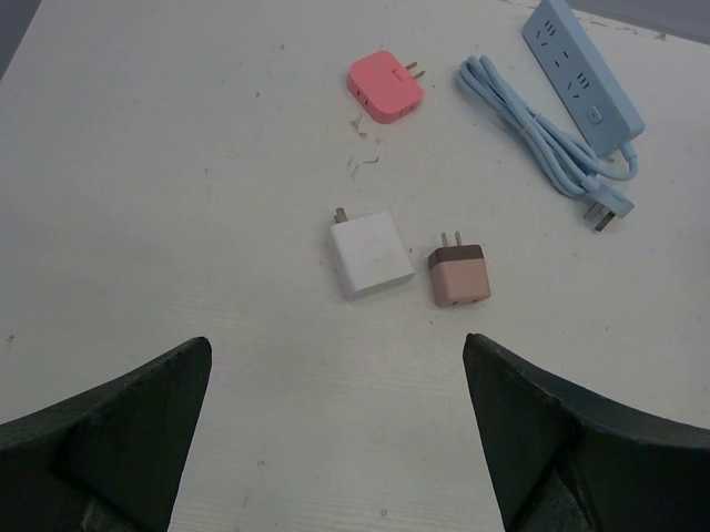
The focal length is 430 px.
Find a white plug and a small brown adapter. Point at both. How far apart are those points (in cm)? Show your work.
White plug: at (373, 263), depth ≈ 32.5 cm
Small brown adapter: at (457, 266), depth ≈ 34.2 cm
Difference across the image ≈ 6.7 cm
Depth difference = 34.2 − 32.5 = 1.7 cm
Total distance = √(difference across the image² + depth difference²) = √(6.7² + 1.7²) = 6.9 cm
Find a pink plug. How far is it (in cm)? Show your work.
Location: (383, 85)
Edge pixels: (366, 57), (411, 110)
Span in pixels = √((411 − 366)² + (110 − 57)²) = 70 px
True span ≈ 6.8 cm
Distance = focal length × true span / span in pixels = 430 × 6.8 / 70 = 41.8 cm
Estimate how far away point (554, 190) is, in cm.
41.8
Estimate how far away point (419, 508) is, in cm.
30.5
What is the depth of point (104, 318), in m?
0.308
